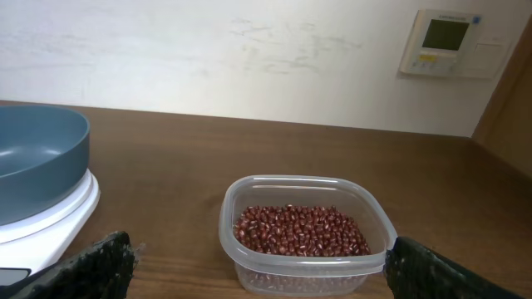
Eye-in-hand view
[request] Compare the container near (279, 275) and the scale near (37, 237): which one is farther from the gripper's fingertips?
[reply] scale
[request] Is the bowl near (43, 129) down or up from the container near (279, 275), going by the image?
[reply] up
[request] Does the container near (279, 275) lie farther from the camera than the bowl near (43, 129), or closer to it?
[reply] closer
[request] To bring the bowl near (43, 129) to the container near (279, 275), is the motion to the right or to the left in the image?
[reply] right
